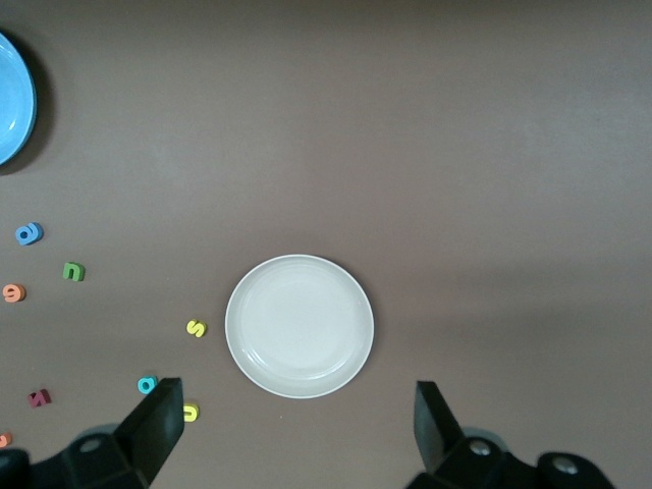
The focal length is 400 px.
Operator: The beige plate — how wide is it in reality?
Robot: 19.9 cm
